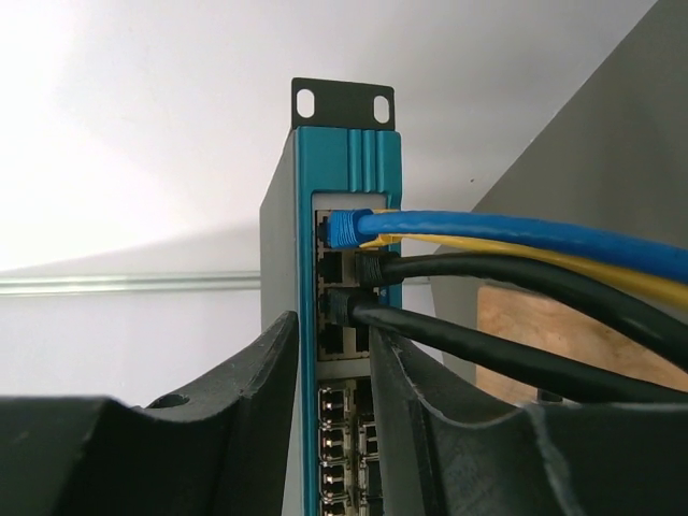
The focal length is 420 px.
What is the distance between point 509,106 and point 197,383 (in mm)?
458

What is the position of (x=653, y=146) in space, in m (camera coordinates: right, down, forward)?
(0.257, -0.095, 0.346)

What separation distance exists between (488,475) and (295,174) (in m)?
0.137

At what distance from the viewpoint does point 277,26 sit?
13.25 inches

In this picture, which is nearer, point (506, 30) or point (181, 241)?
point (506, 30)

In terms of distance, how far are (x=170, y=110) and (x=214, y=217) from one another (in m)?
0.219

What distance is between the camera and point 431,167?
1.783 feet

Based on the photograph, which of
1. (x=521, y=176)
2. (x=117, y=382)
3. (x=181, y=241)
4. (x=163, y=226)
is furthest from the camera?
(x=117, y=382)

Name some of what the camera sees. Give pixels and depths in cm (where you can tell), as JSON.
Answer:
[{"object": "switch", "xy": [344, 183], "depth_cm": 16.5}, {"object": "cables", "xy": [516, 238]}, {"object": "black plug", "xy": [342, 309], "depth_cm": 14.0}]

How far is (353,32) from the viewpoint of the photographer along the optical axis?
34.8 cm

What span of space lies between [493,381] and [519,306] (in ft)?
0.402

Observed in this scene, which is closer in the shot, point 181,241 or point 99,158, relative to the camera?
point 99,158

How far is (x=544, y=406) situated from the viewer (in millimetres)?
34

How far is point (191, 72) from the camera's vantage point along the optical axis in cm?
36.9

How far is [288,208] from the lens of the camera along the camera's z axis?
0.176m

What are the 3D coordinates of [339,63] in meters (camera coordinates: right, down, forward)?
(-0.004, -0.178, 0.378)

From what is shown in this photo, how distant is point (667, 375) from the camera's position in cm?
32.2

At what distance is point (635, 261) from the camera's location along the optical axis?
75 mm
